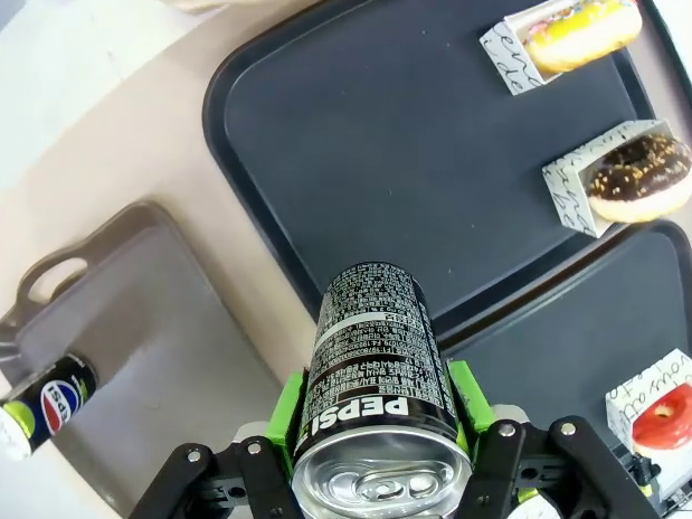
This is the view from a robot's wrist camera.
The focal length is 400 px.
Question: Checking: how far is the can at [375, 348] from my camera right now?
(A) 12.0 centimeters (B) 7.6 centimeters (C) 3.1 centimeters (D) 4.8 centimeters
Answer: (A) 12.0 centimeters

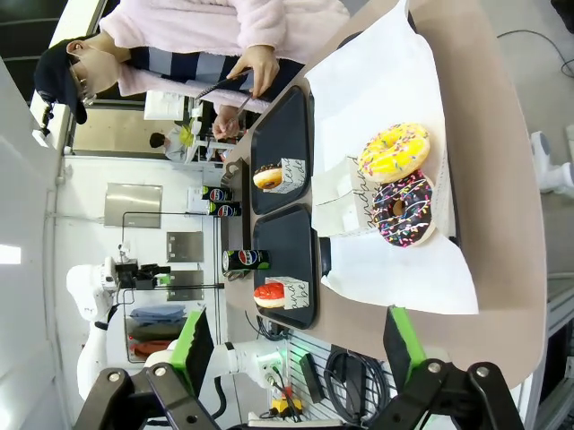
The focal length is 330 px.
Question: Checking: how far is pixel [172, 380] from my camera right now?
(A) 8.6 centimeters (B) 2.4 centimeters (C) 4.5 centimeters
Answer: (A) 8.6 centimeters

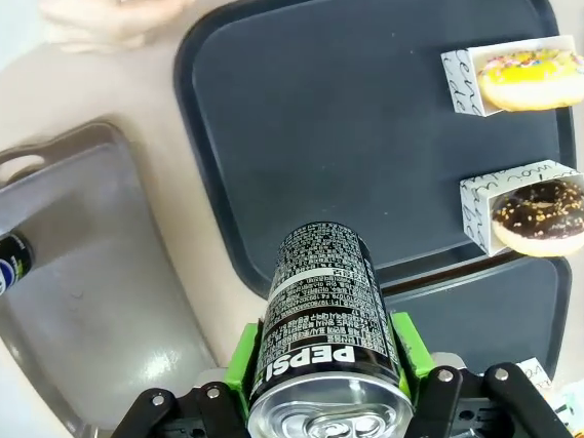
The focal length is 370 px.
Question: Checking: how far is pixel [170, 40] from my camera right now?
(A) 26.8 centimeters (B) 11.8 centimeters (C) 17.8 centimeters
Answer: (A) 26.8 centimeters

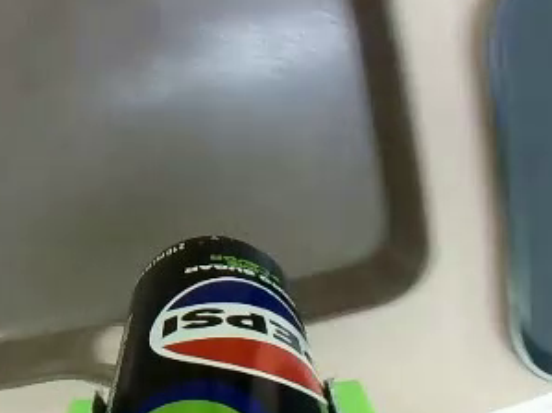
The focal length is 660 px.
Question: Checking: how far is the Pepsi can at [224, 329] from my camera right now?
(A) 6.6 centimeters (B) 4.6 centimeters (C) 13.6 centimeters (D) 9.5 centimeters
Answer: (C) 13.6 centimeters

